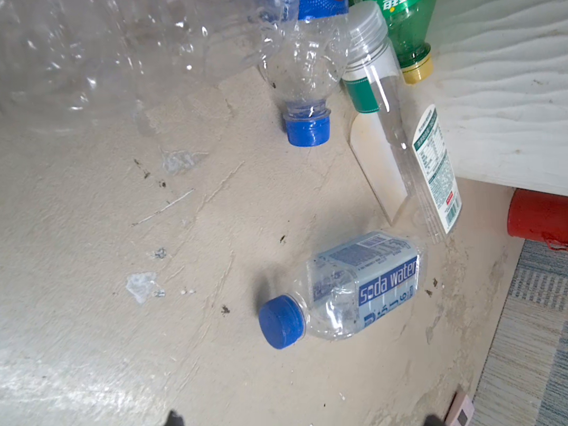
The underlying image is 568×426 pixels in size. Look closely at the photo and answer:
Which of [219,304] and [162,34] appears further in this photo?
[219,304]

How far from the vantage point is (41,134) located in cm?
16.8

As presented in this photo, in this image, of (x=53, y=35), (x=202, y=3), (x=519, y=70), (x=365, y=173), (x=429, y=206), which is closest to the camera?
(x=53, y=35)

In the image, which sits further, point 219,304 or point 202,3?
point 219,304

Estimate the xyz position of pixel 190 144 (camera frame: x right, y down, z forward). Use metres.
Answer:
(-0.055, -0.037, 0.215)

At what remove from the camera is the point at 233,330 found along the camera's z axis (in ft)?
0.84

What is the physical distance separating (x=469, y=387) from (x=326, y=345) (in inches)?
19.17

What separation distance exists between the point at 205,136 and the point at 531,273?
824mm

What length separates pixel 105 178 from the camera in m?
0.19

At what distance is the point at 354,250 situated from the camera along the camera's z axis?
29.0cm

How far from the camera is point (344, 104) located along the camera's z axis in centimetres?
29.8

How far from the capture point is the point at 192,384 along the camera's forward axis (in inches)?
9.41

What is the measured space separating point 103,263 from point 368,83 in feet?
0.65

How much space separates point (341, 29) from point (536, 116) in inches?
6.58

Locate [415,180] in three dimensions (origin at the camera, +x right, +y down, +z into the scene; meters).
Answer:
(0.108, -0.024, 0.285)

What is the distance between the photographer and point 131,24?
0.436 ft

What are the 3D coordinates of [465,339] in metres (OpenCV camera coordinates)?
(0.314, 0.206, 0.585)

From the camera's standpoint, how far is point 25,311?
17.3cm

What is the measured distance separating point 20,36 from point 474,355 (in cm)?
74.0

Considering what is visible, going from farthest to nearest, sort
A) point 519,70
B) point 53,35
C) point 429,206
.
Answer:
point 429,206
point 519,70
point 53,35

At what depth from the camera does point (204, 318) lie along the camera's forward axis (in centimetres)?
23.7

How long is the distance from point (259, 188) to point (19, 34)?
15.4 centimetres

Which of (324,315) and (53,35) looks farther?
(324,315)
